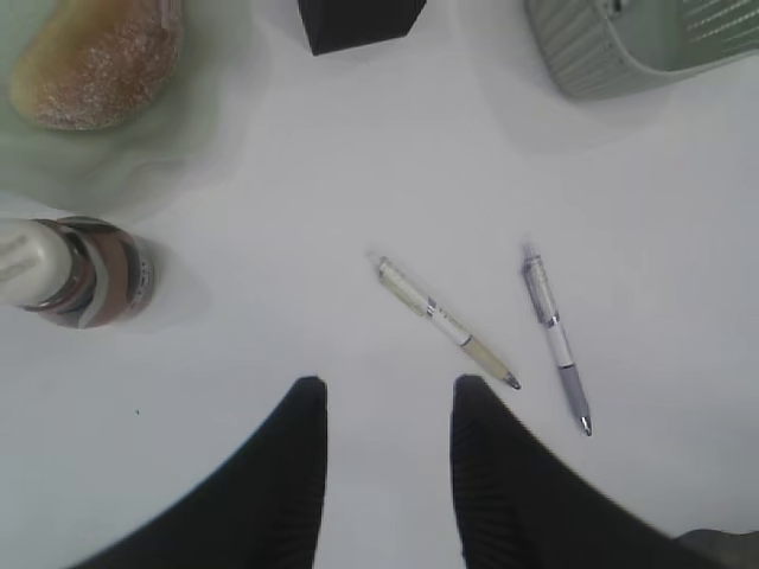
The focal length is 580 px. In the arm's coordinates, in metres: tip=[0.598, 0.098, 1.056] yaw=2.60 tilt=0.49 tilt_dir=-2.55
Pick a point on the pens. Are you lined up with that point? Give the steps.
Pens: at (446, 323)
Going straight down, the gripper lands at: (292, 341)
Offset right in the image ≈ 0.107 m
Offset up in the image ≈ 0.013 m
Image right, in the arm's axes = (cos(yaw), sin(yaw)) = (cos(2.60), sin(2.60)) = (-0.857, 0.516)
Image up, in the arm's axes = (-sin(yaw), cos(yaw)) = (-0.516, -0.857)
Move = offset right · image right + offset up · image up = 0.107 · (-0.857, 0.516) + 0.013 · (-0.516, -0.857) = (-0.098, 0.044) m
Target = tip + move = (0.598, 0.098) + (-0.098, 0.044) = (0.500, 0.142) m
Length of the move = √((-0.098)² + 0.044²) = 0.107 m
Lined up (within 0.02 m)? 0.107 ≥ 0.02, so no
